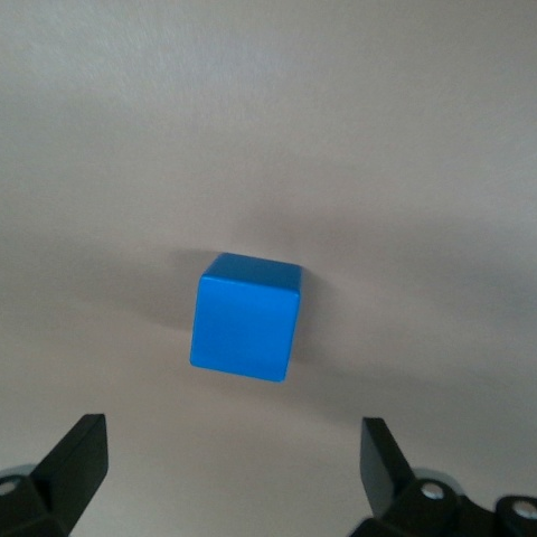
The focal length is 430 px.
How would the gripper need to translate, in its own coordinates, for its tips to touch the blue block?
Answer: 2 mm to the right; 42 mm up; 48 mm forward
